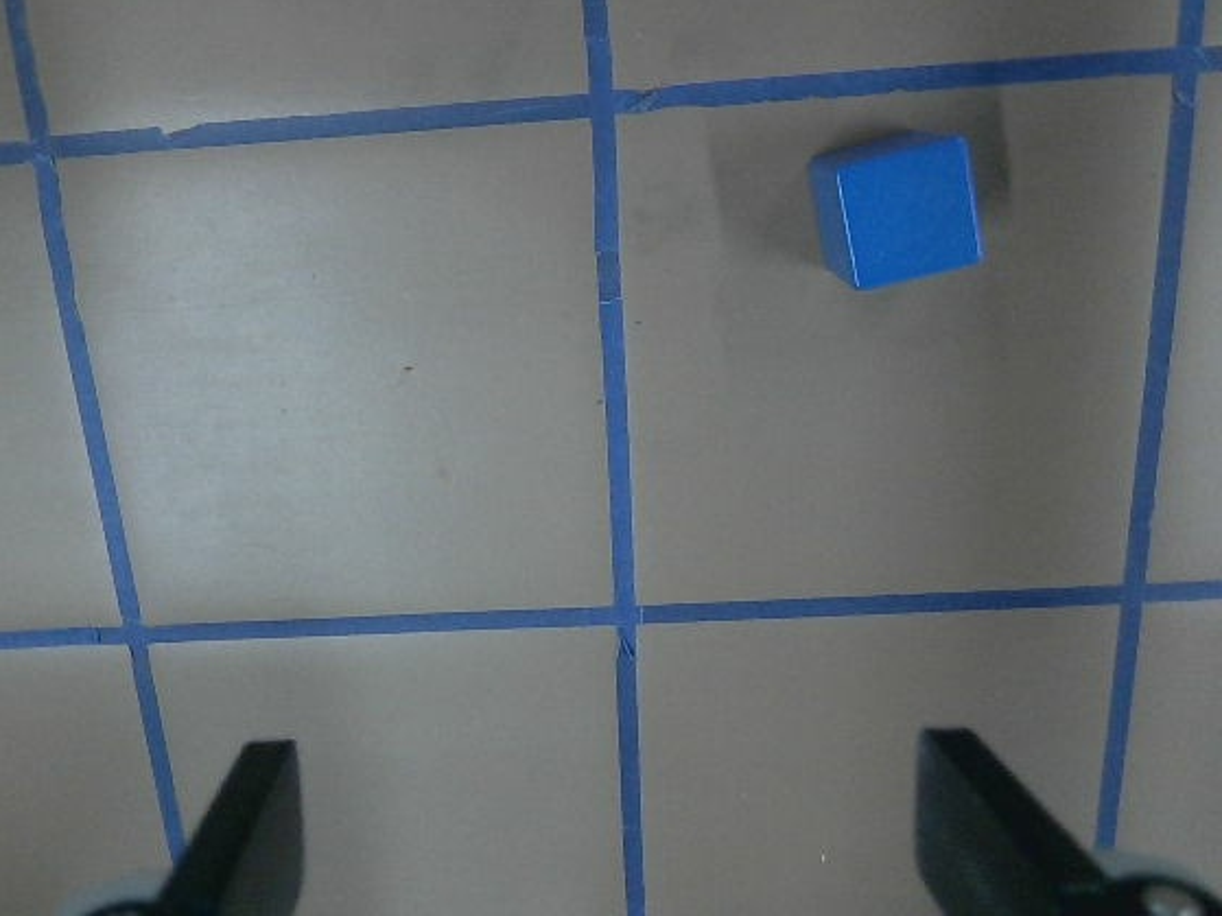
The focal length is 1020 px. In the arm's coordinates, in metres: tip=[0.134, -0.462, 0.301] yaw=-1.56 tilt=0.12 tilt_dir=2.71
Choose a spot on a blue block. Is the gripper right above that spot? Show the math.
Blue block: at (899, 217)
Spot straight below the gripper: (593, 376)
Gap right in the image ~ 0.117 m
Gap up in the image ~ 0.071 m
Image right, in the arm's axes = (cos(yaw), sin(yaw)) = (cos(-1.56), sin(-1.56)) = (0.011, -1.000)
Image up, in the arm's axes = (-sin(yaw), cos(yaw)) = (1.000, 0.011)
Move = gap right * image right + gap up * image up = 0.117 * (0.011, -1.000) + 0.071 * (1.000, 0.011) = (0.072, -0.116) m
Target = tip + move = (0.134, -0.462) + (0.072, -0.116) = (0.206, -0.578) m
Distance to move = sqrt(0.072**2 + (-0.116)**2) = 0.137 m
Lined up (within 0.02 m)? 0.137 >= 0.02, so no
